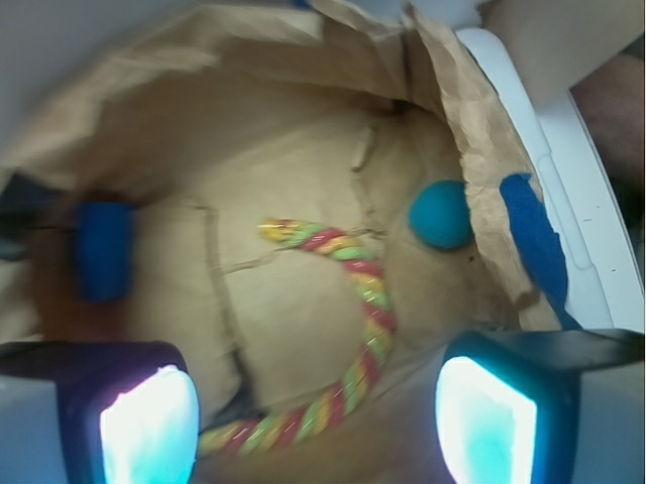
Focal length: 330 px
1. Quick check: how far is the teal-blue ball located at (441, 214) from point (188, 149), in centimeters? No need to be exact.
~16 centimetres
2. What's the z-distance of the teal-blue ball located at (441, 214) from the camera, in centimeters? No need to be exact.
19 centimetres, roughly.
3. Is the separation between point (493, 183) and the camera under 20 centimetres? Return a boolean.
true
